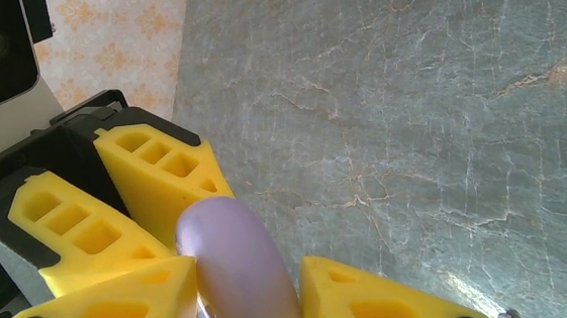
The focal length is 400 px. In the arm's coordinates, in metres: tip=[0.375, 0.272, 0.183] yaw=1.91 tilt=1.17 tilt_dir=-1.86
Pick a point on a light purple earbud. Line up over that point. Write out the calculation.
Light purple earbud: at (247, 291)
Where the gripper would land: (249, 274)
Gap right in the picture ≈ 0.008 m
Gap up in the picture ≈ -0.002 m
Picture right, in the arm's axes = (cos(yaw), sin(yaw)) = (cos(1.91), sin(1.91)) = (-0.333, 0.943)
Picture up, in the arm's axes = (-sin(yaw), cos(yaw)) = (-0.943, -0.333)
Move = gap right × picture right + gap up × picture up = 0.008 × (-0.333, 0.943) + (-0.002) × (-0.943, -0.333) = (-0.001, 0.008) m
New position = tip + move = (0.375, 0.272) + (-0.001, 0.008) = (0.374, 0.280) m
Distance to move = √((-0.001)² + 0.008²) = 0.008 m
Already lined up (within 0.02 m)? 0.008 < 0.02, so yes
